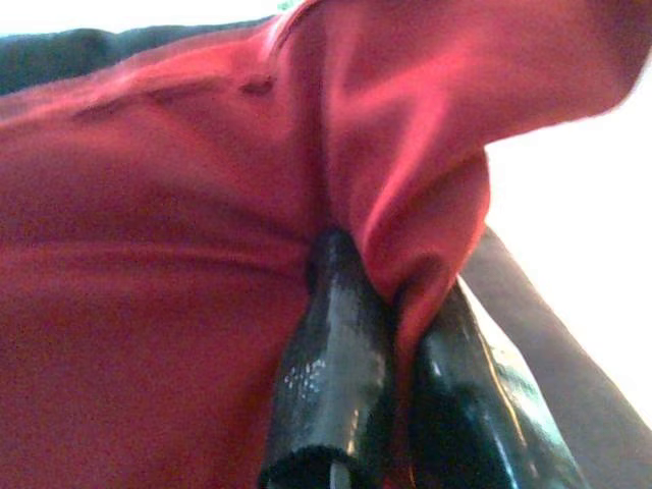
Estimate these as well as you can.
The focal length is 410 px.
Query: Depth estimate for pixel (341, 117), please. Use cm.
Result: Looks like 8.2 centimetres.
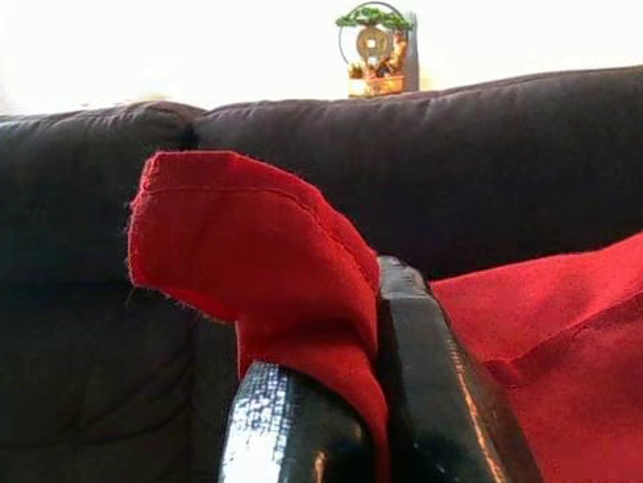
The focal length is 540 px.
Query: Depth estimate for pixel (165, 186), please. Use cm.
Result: Looks like 6.4 centimetres.
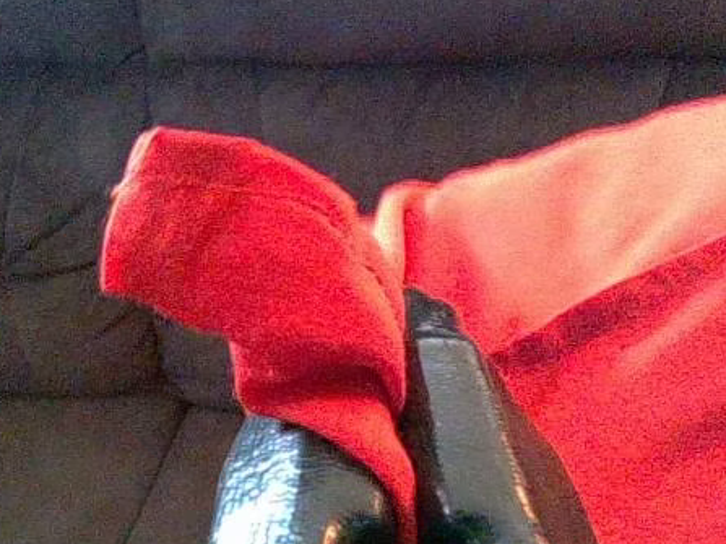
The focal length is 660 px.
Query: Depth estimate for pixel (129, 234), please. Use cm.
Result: Looks like 6.1 centimetres.
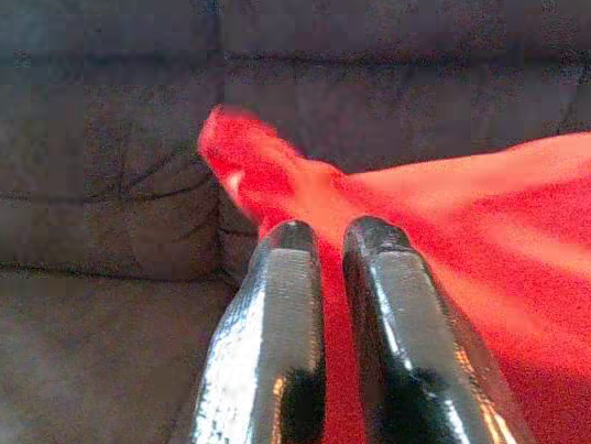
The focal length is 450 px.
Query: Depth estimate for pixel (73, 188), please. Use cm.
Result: Looks like 61.7 centimetres.
